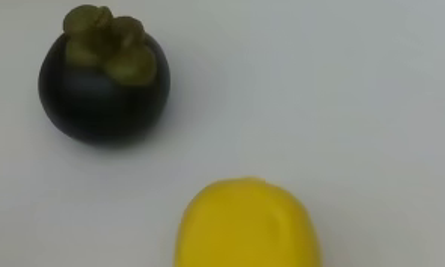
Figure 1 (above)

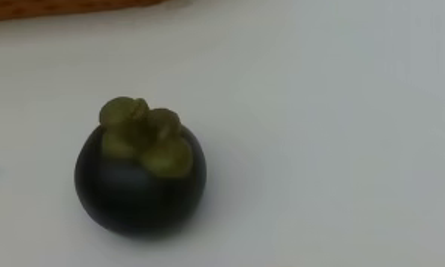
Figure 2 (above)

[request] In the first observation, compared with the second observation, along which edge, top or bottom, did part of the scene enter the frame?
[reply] bottom
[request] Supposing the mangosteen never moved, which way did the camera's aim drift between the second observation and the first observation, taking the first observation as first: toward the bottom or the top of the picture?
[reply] the top
